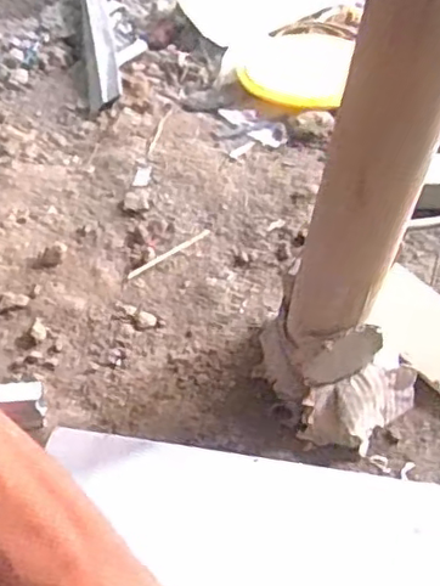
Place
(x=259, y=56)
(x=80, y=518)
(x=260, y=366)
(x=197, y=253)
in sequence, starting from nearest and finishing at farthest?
(x=80, y=518), (x=260, y=366), (x=197, y=253), (x=259, y=56)

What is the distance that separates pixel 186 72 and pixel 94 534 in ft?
2.920

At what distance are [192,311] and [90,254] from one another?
0.145 m

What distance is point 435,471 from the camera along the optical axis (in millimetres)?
578

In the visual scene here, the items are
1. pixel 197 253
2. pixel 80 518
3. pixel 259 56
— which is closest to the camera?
pixel 80 518

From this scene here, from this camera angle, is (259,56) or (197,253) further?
(259,56)

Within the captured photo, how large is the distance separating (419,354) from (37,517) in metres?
0.467

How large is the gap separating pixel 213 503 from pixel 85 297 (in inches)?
11.25

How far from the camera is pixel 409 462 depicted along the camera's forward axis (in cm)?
59.4

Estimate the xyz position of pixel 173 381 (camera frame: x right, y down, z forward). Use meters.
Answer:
(-0.043, 0.082, 0.670)

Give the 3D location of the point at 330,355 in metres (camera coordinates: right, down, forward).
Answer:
(0.087, 0.050, 0.571)

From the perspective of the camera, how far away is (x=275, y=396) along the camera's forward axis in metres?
0.633

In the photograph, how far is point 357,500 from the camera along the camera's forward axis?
0.533m

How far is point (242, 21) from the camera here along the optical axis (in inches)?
49.91

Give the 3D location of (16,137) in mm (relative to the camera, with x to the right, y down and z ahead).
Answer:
(-270, -204, 984)

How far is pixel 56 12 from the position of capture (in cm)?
118.6

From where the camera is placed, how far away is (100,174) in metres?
0.901

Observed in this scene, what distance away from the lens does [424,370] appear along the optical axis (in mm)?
641

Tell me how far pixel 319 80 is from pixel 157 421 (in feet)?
2.092

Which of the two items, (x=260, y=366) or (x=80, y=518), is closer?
(x=80, y=518)

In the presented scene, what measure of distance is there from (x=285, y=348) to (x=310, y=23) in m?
0.702

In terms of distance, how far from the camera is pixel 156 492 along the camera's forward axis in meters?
0.557
